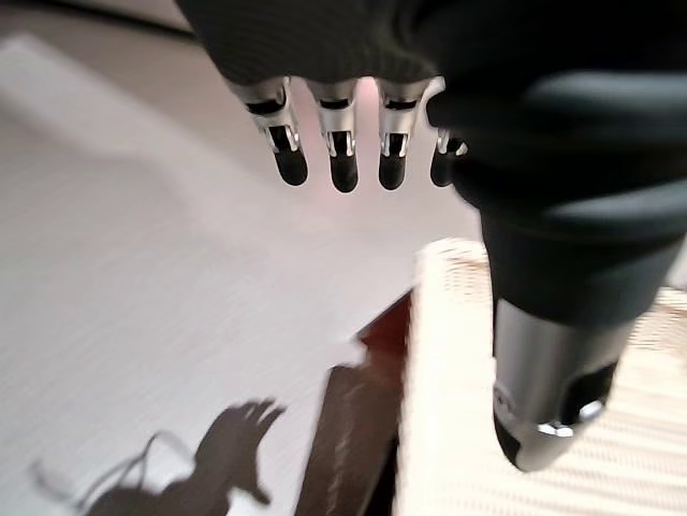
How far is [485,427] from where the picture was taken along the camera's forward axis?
281 mm

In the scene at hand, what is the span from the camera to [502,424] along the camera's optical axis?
0.103 m

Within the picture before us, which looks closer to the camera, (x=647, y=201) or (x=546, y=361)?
(x=647, y=201)

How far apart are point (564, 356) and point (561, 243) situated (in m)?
0.026

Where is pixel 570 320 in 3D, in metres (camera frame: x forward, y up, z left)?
(0.066, -0.009, -0.043)

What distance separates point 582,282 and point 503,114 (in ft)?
0.109

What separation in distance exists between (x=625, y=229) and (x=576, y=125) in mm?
19

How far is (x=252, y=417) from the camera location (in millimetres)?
574

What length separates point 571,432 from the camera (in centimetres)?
9.0

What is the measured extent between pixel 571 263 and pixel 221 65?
0.288ft

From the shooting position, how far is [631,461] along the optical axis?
12.27 inches

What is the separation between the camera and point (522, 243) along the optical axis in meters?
0.065

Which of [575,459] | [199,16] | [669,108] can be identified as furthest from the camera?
[575,459]

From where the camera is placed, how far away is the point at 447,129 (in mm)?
65

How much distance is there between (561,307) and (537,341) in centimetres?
1.1

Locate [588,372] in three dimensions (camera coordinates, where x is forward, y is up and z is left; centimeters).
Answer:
(7.4, -2.1, -5.2)

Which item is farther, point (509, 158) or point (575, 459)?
point (575, 459)

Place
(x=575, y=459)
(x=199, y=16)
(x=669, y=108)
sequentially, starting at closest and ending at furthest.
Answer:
1. (x=669, y=108)
2. (x=199, y=16)
3. (x=575, y=459)

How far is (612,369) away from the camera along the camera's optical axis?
0.078 meters

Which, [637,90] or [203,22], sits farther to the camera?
[203,22]

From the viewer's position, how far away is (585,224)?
0.056 meters

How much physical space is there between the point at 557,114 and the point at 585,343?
0.045 m

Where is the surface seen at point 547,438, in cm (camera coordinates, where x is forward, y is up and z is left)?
(9.3, -4.4, -5.4)
